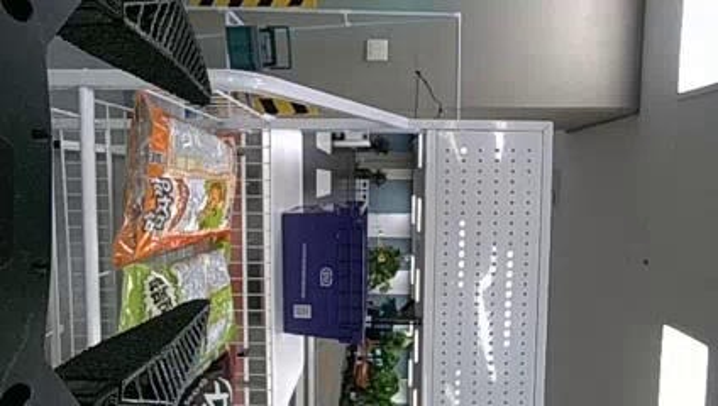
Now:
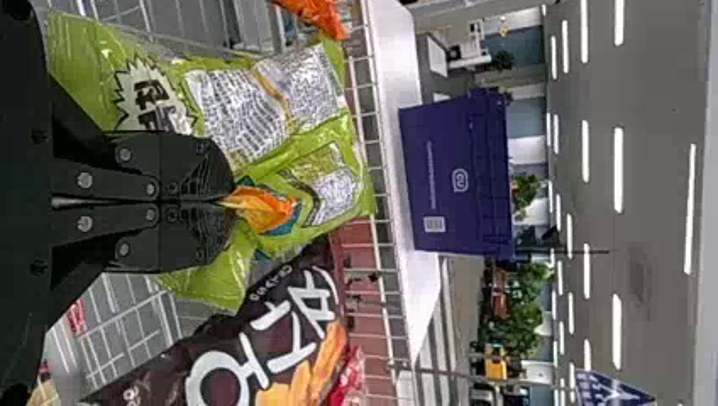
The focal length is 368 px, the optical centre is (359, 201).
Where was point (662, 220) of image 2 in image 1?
hidden
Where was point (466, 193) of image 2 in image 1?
[329, 288]
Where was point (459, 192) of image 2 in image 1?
[324, 286]
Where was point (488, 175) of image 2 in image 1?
[348, 275]
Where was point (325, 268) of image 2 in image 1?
[227, 377]
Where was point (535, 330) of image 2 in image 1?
[392, 399]
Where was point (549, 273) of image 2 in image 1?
[407, 341]
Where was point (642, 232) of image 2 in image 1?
hidden
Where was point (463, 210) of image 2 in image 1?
[326, 301]
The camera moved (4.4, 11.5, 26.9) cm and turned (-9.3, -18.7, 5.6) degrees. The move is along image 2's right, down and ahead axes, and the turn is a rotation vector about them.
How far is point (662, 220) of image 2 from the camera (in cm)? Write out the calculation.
In image 1: hidden, so can't triangulate
Depth ≈ 393.6 cm
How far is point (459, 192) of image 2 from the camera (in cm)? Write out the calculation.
In image 1: (324, 286)
Lens distortion: small
Without the rotation = (324, 286) rotated by (9.3, 18.7, -5.6) degrees = (451, 223)
Parallax in y = 223 − 192 = 31 px
Pixels from centre = 223 − 201 = 22 px
Depth = (focal length × move down − pixels from centre × move ahead) ÷ parallax = (368 × 11.5 − 22 × 26.9) ÷ 31 = (4232 − 591.8) ÷ 31 = 3640.2 ÷ 31 = 117.4 cm
